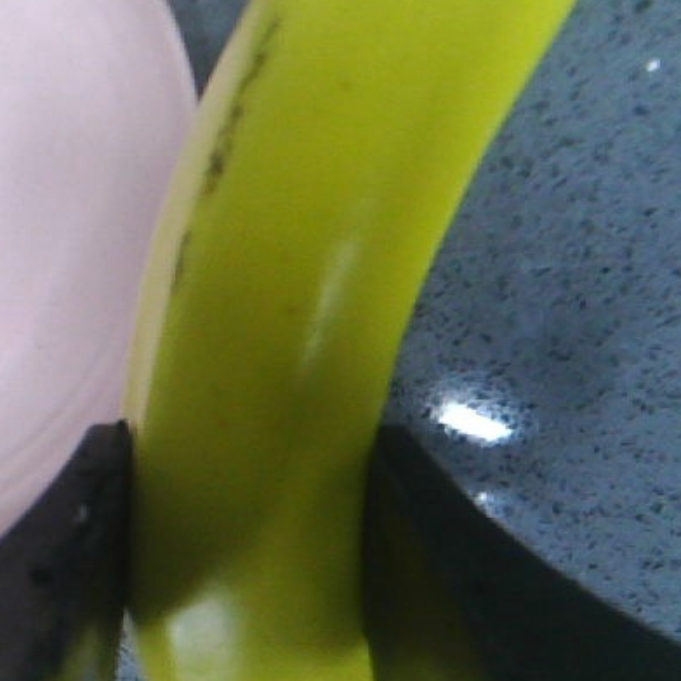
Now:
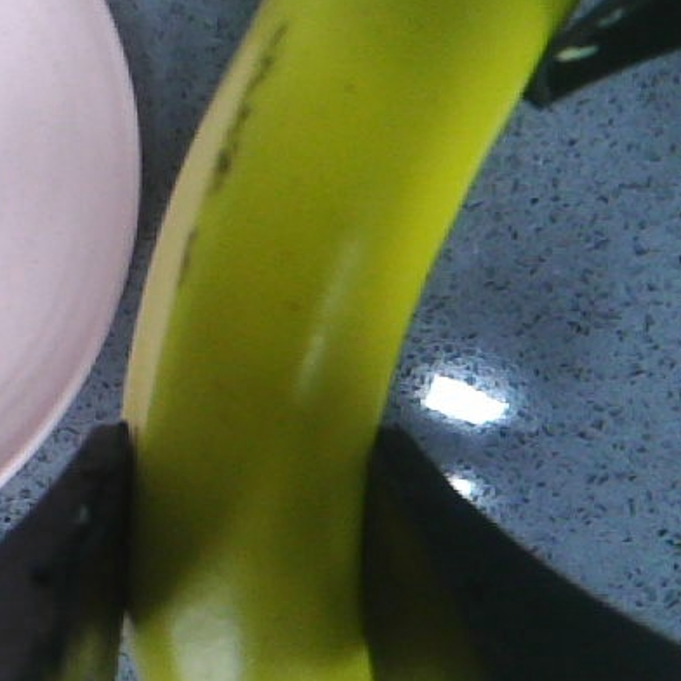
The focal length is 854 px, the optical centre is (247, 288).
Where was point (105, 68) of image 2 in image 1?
[160, 76]
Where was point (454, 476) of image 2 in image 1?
hidden
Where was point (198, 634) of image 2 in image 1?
moved
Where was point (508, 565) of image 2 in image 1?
on the gripper
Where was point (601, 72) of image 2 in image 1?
moved
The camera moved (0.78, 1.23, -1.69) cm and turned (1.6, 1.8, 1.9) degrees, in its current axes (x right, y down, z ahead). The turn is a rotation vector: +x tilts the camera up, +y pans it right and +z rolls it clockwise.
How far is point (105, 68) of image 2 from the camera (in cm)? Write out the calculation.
Same point in image 1: (160, 76)
Lens distortion: small
With the camera's turn undone = (160, 76) rotated by (-1.6, -1.8, -1.9) degrees = (127, 104)
Parallax in y = 104 - 68 = 36 px
Pixels from centre = 104 - 288 = -184 px
Depth = (focal length * move down - pixels from centre * move ahead) / parallax = (854 * 1.23 - (-184) * (-1.69)) / 36 = (1050.42 - 310.96) / 36 = 739.46 / 36 = 20.5 cm
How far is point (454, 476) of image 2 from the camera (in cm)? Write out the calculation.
Same point in image 1: hidden, so can't triangulate
Estimated depth: about 20.8 cm
